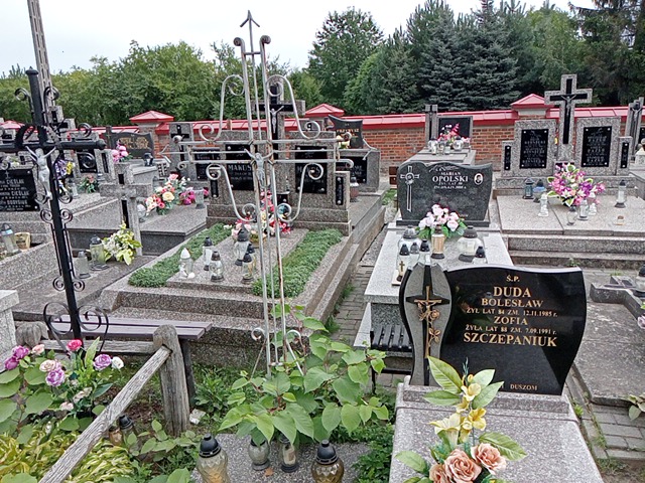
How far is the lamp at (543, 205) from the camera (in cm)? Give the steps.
Edges: (543, 192), (543, 216)
Real size ≈ 29.3 cm
Size in pixels = 216 − 192 = 24 px
Focal length ≈ 520 px
Distance = focal length × real size / size in pixels = 520 × 29.3 / 24 = 634.8 cm
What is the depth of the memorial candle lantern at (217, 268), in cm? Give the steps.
Edges: (215, 250), (216, 282)
Real size ≈ 24.6 cm
Size in pixels = √((216 − 215)² + (282 − 250)²) = 32 px
Distance = focal length × real size / size in pixels = 520 × 24.6 / 32 = 399.8 cm
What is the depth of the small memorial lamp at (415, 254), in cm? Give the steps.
Edges: (415, 239), (414, 266)
Real size ≈ 21.3 cm
Size in pixels = √((415 − 414)² + (266 − 239)²) = 27 px
Distance = focal length × real size / size in pixels = 520 × 21.3 / 27 = 410.2 cm
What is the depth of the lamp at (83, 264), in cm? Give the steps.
Edges: (79, 250), (84, 279)
Real size ≈ 26.8 cm
Size in pixels = √((84 − 79)² + (279 − 250)²) = 29 px
Distance = focal length × real size / size in pixels = 520 × 26.8 / 29 = 480.6 cm
